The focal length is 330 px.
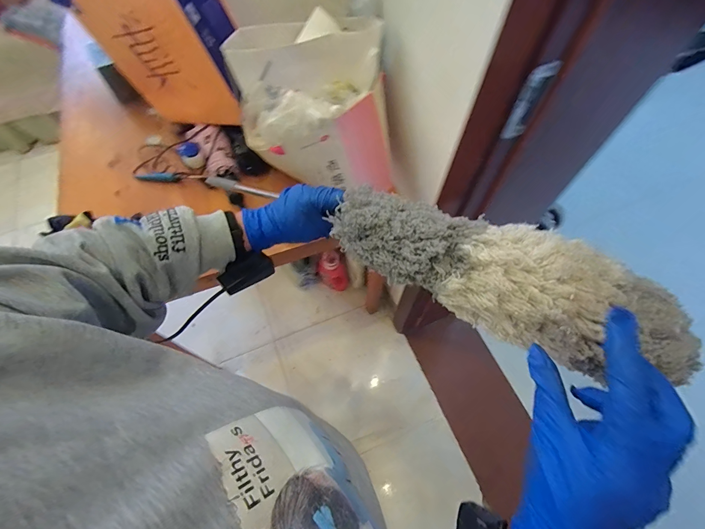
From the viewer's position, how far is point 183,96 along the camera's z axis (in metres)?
0.759

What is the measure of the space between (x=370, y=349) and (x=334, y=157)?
882 mm

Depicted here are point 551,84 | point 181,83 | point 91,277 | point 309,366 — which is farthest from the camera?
point 309,366

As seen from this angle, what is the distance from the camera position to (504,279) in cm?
28.9

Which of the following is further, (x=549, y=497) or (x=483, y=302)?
(x=483, y=302)

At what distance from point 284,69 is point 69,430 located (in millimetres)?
589

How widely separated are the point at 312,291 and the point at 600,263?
3.824 feet

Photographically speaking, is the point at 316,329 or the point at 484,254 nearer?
the point at 484,254

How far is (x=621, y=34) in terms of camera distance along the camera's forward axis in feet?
1.213

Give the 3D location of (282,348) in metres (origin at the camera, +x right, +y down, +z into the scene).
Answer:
(-0.278, 0.332, 1.295)

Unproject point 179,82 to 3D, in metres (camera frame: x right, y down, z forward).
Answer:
(-0.382, -0.400, 0.723)

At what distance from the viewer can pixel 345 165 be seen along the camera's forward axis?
0.632m

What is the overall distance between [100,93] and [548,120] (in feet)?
3.583

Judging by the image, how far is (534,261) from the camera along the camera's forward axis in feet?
0.943

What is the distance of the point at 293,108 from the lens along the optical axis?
1.765 feet

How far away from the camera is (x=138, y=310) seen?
33.6 centimetres

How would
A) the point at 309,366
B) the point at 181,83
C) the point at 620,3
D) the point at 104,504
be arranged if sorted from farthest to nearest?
1. the point at 309,366
2. the point at 181,83
3. the point at 620,3
4. the point at 104,504

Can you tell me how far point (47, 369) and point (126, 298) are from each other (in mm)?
136

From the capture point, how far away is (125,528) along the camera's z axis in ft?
0.496

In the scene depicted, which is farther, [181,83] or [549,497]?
[181,83]

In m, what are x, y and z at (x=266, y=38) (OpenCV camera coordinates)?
(-0.153, -0.401, 0.583)

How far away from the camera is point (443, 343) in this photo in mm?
1253

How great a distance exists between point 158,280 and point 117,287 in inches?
1.95
